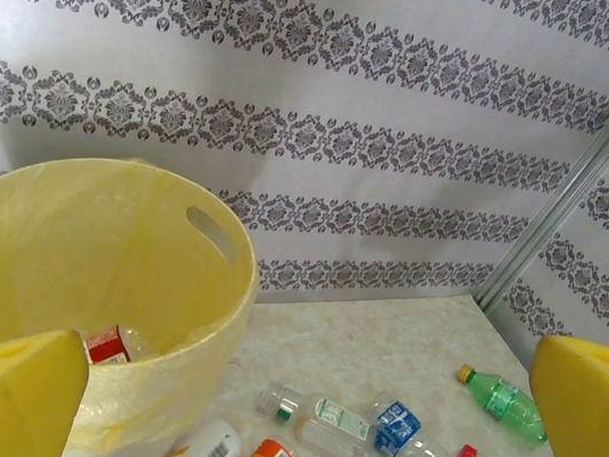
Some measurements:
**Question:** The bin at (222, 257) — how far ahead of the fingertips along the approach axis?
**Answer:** 0.354 m or so.

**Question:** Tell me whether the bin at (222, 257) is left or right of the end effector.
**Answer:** Left, judging by the image.

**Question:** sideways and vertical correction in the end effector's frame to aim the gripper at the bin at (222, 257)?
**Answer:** Shift 0.097 m left and 0.217 m down.

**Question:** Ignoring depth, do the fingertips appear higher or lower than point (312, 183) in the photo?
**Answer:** The fingertips are lower in the photo.

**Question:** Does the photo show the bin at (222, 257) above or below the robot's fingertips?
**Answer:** The bin at (222, 257) appears above the robot's fingertips in the photo.

